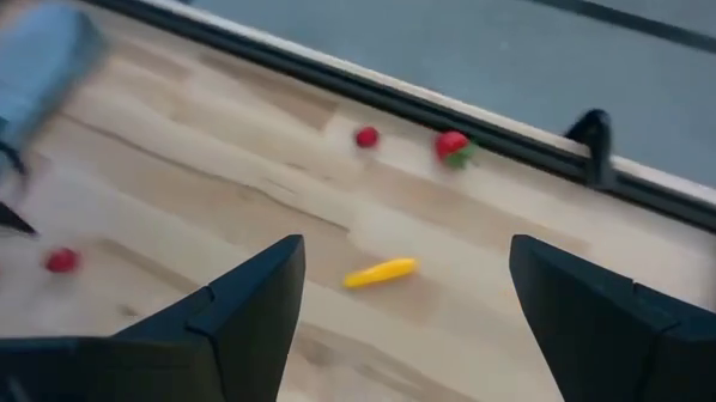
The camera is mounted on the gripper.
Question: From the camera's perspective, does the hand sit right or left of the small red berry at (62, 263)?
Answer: Right.

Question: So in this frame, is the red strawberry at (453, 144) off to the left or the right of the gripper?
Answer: Right.

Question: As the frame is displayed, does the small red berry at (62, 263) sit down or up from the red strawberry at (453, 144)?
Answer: Down.

